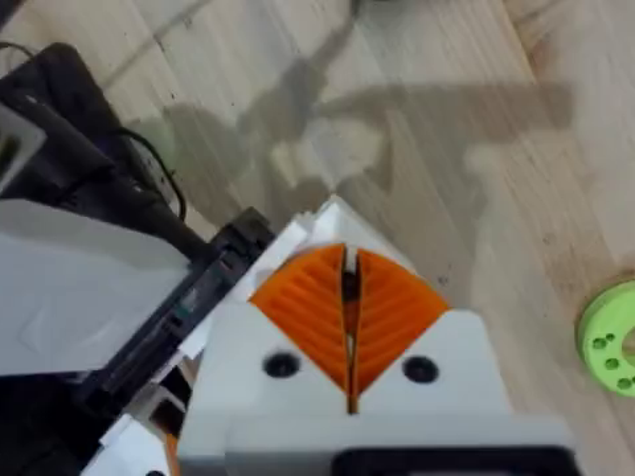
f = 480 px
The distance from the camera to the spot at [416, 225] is 35.7 centimetres.
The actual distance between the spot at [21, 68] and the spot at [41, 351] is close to 27.7 centimetres.
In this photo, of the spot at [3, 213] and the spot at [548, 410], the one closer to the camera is the spot at [3, 213].
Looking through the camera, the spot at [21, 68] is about 35.3 centimetres away.
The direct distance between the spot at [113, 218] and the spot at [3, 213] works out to 6.9 centimetres.
